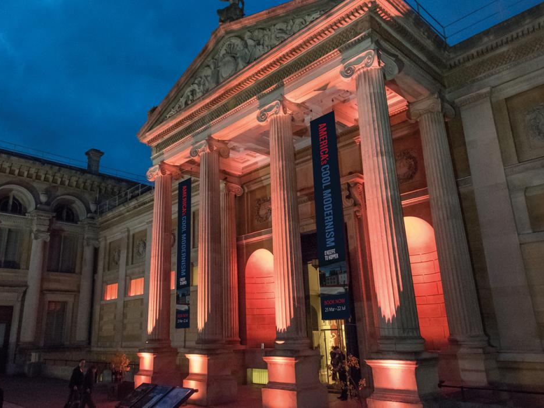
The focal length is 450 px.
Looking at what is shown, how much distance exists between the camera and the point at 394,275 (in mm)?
9628

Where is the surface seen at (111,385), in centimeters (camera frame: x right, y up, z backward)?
(-531, -600, -1449)

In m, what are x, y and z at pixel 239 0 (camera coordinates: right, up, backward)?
(-1.17, 7.15, -15.78)

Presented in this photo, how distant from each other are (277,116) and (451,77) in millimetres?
5052

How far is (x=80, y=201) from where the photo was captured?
2669 centimetres

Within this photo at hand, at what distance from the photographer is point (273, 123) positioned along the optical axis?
1292cm

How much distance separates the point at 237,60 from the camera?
14.6 metres

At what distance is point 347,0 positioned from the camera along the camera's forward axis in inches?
441

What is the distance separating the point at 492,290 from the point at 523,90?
16.8 feet

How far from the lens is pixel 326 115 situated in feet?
39.3

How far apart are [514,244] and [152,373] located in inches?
437

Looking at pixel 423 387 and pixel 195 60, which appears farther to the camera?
pixel 195 60

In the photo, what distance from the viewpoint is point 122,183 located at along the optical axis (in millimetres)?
28847

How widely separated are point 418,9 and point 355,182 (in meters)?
5.31

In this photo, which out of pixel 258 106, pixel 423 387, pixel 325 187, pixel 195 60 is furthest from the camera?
pixel 195 60

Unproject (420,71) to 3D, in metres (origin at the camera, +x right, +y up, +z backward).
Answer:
(3.95, 3.54, -12.40)

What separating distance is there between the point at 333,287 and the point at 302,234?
20.1 ft

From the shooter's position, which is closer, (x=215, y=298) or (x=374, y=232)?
(x=374, y=232)

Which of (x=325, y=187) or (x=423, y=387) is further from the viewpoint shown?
(x=325, y=187)

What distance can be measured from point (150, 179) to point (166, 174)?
0.65m

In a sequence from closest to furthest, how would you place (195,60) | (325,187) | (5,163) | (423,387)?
(423,387)
(325,187)
(195,60)
(5,163)

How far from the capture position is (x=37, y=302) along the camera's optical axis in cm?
2328

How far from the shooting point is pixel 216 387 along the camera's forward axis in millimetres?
12741
